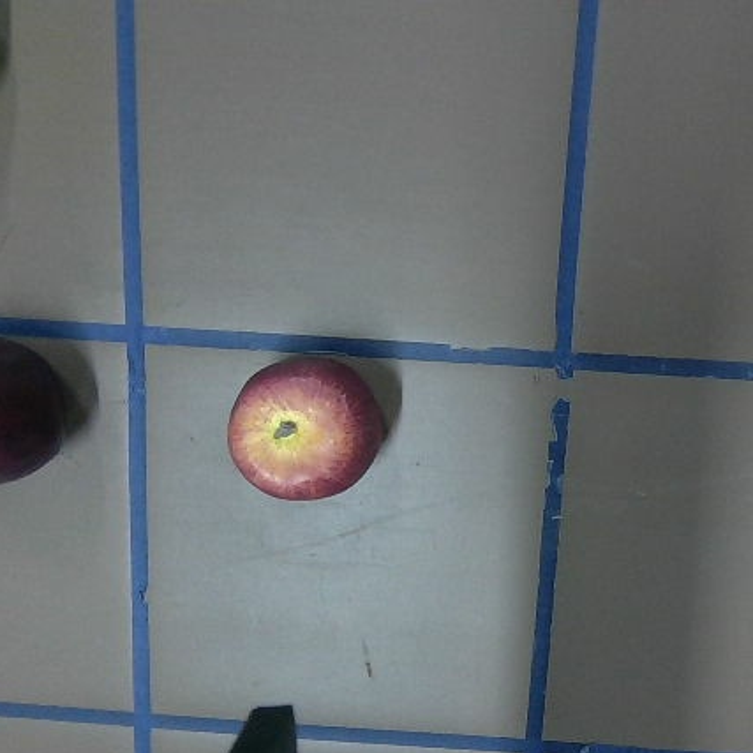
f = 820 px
Query: Across, is the red apple at pixel (305, 432) bigger than 10 cm? (yes/no)
Result: No
Query: Find the distance between the red apple at pixel (305, 432) and the camera.
Result: About 40.2 cm.
